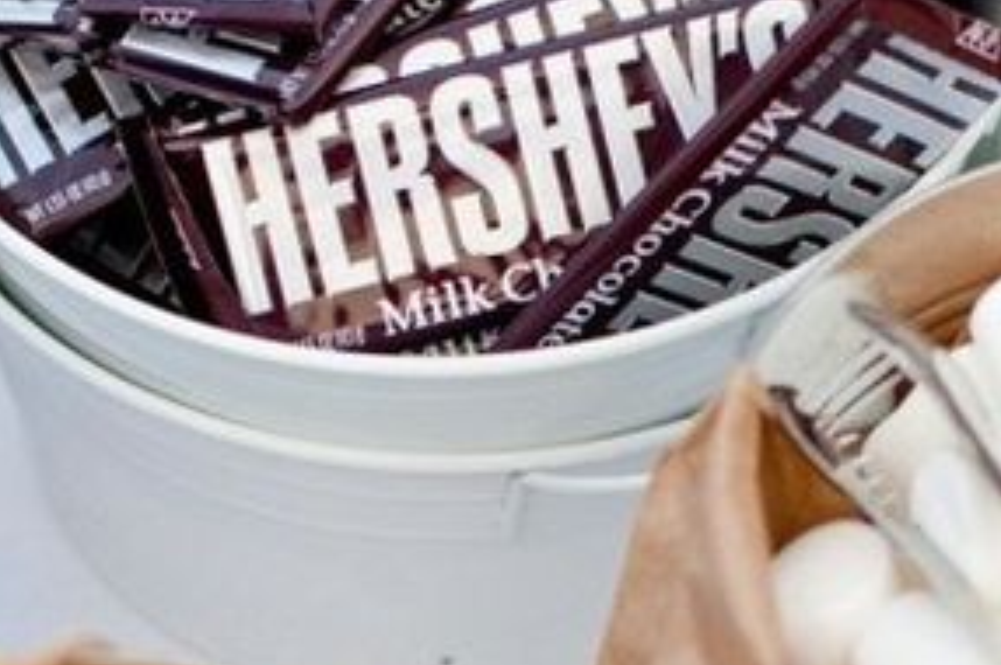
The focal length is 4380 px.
How far off is the metal tongs from whoever took this picture?
Answer:
~0.859 metres.
The brown chocolate bar wrapper near (x=449, y=180) width?
Answer:
~0.052 metres.
What does the brown chocolate bar wrapper near (x=449, y=180) measure lengthwise?
Answer:
~0.141 metres.
how far is the brown chocolate bar wrapper near (x=449, y=180) from the metal tongs near (x=831, y=435) in real life
Answer:
~0.107 metres.
